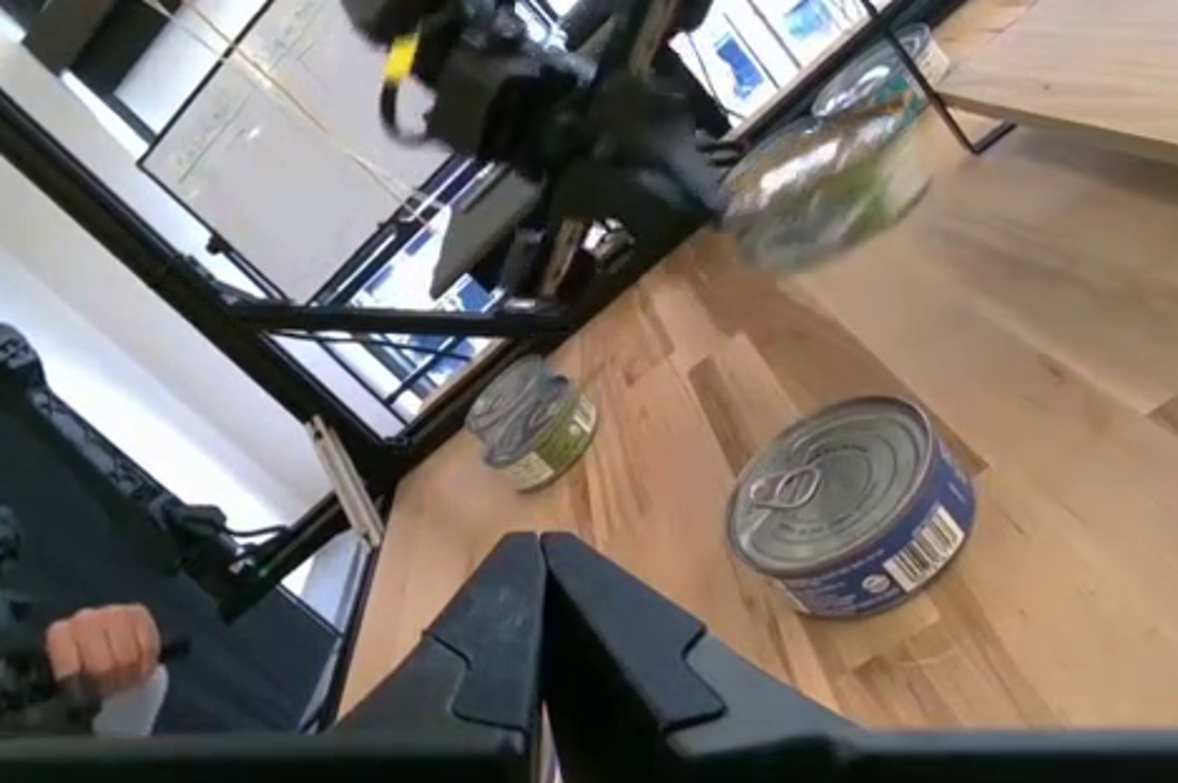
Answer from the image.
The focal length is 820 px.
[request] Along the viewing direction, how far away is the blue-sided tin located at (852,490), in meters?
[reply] 0.295 meters
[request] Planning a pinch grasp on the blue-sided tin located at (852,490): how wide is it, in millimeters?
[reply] 77 millimeters
